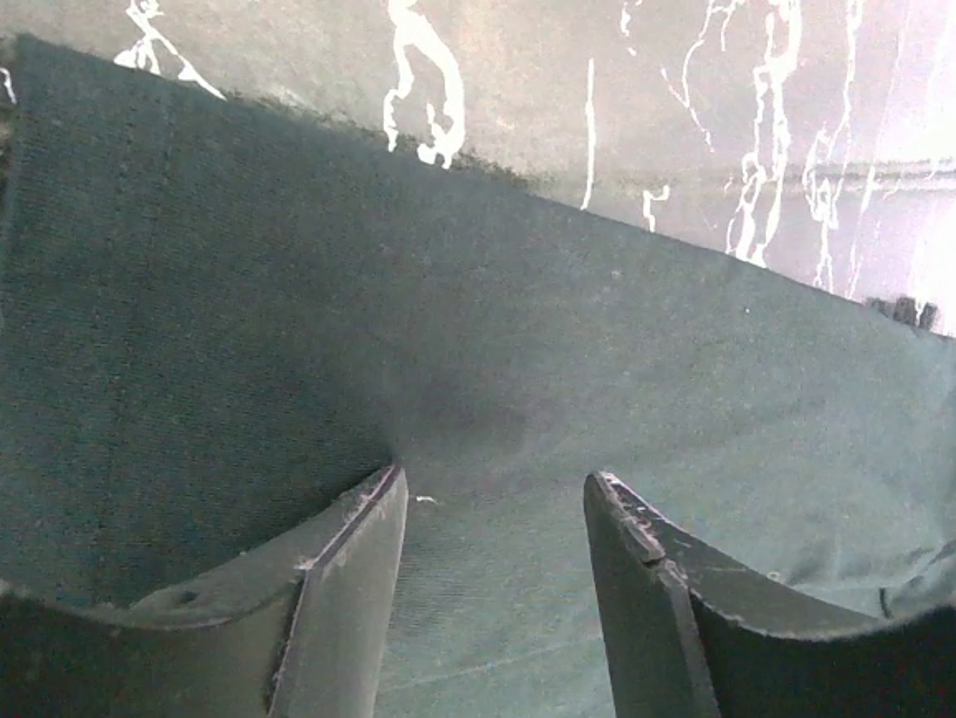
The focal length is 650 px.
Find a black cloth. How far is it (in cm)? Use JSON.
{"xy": [260, 306], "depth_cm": 12.4}
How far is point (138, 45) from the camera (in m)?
0.104
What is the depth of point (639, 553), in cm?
9.6
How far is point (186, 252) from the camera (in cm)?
11.4
